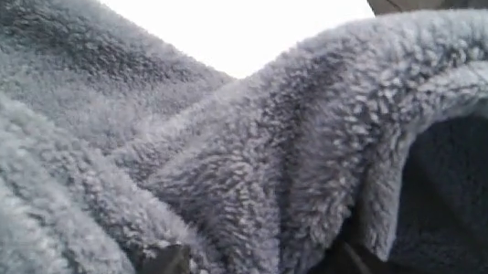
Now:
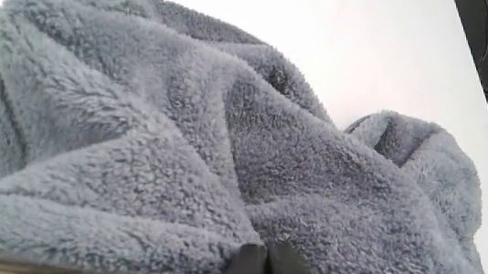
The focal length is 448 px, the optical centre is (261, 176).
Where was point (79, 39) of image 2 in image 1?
out of view
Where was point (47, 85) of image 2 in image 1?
out of view
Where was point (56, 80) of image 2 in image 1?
out of view
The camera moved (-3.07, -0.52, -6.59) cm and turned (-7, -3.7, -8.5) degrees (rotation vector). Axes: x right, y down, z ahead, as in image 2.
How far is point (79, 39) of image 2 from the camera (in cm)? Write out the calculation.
In image 1: out of view, so can't triangulate
Estimated depth: about 16.2 cm
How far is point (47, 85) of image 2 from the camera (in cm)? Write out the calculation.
In image 1: out of view, so can't triangulate
Estimated depth: about 14.9 cm
